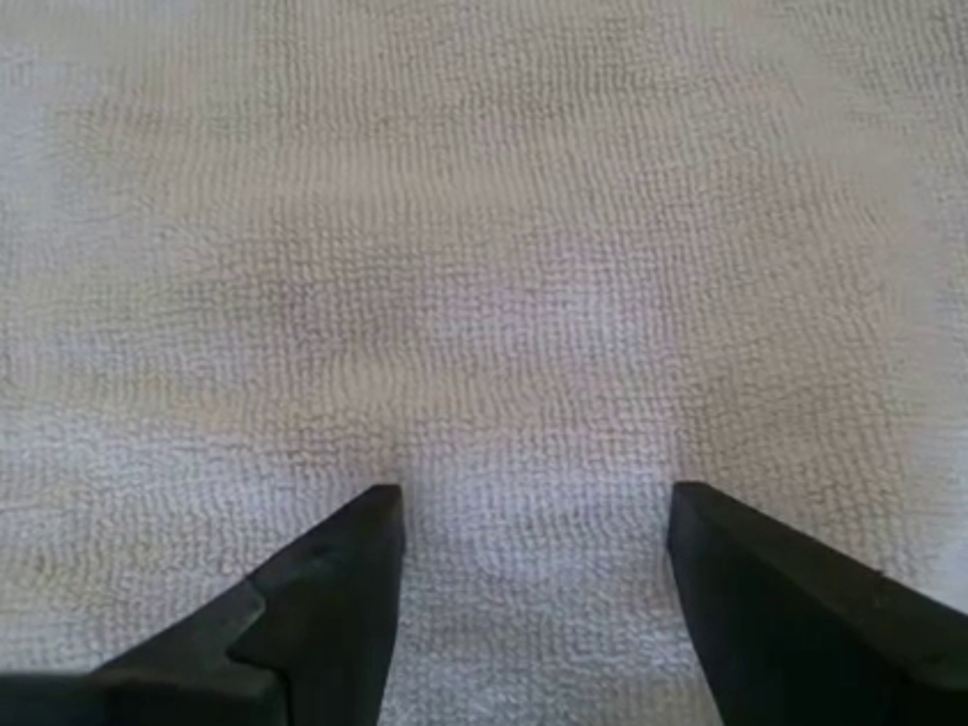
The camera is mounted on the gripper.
Homework: given the wrist camera view, must the robot's hand move up or down to point directly at the cloth at <228, 253>?
Up.

What's the approach distance from the fingertips to the cloth at <228, 253> in inches?
About 1.0 inches.

can u tell if the cloth at <228, 253> is left or right of gripper
Left.

